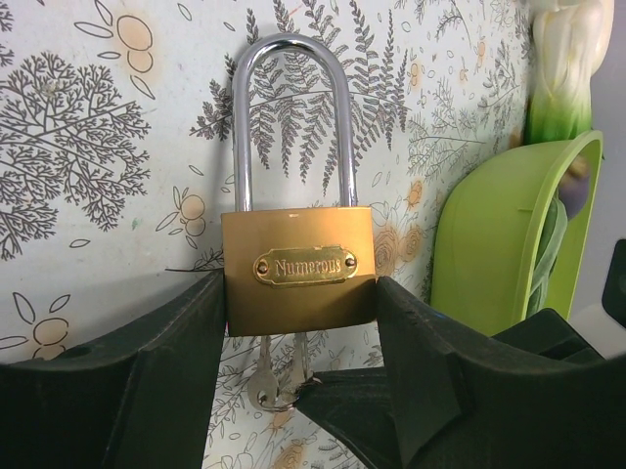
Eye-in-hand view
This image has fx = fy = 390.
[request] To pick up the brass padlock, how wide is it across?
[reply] The brass padlock is approximately 1.8 inches in width.
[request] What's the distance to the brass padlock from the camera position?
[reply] The distance from the camera to the brass padlock comes out to 5.4 inches.
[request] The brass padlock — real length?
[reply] Judging from the image, the brass padlock is about 4.5 inches long.
